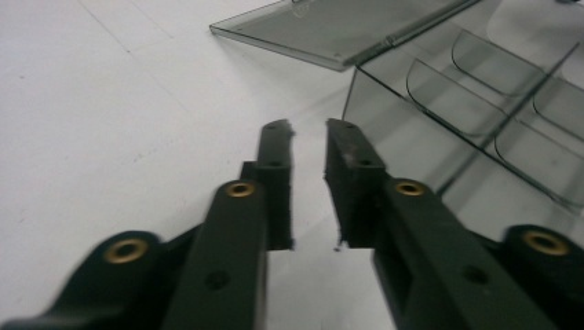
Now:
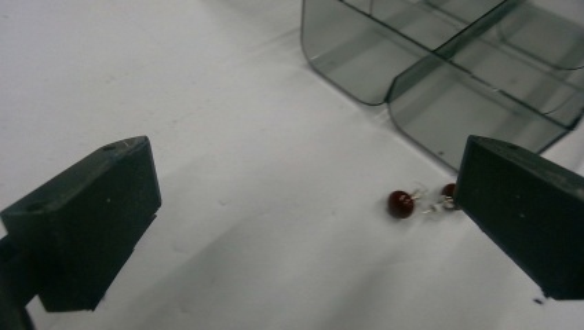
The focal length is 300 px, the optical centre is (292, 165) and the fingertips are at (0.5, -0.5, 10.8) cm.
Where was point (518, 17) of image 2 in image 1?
[549, 88]
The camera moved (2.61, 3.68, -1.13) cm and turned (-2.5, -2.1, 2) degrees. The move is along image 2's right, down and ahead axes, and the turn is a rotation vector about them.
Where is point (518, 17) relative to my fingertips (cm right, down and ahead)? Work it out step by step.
In image 1: (549, 88)
Lens distortion: small
Without the rotation = (549, 88) rotated by (2.5, 2.1, -2) degrees = (569, 61)
Shift in x = 569 − 518 = 51 px
Pixels from centre = 569 − 292 = 277 px
Depth = (focal length × move right − pixels from centre × move ahead) ÷ shift = (300 × 2.61 − 277 × (-1.13)) ÷ 51 = (783 − (-313.01)) ÷ 51 = 1096.01 ÷ 51 = 21.5 cm
Right of the camera ≈ 16.4 cm
Down from the camera ≈ -10.8 cm
From the fingertips = (right, down, depth) − fingertips = (16.4, -10.8, 21.5) − (0.5, -0.5, 10.8) = (15.9, -10.3, 10.7) cm
Between the fingers? no
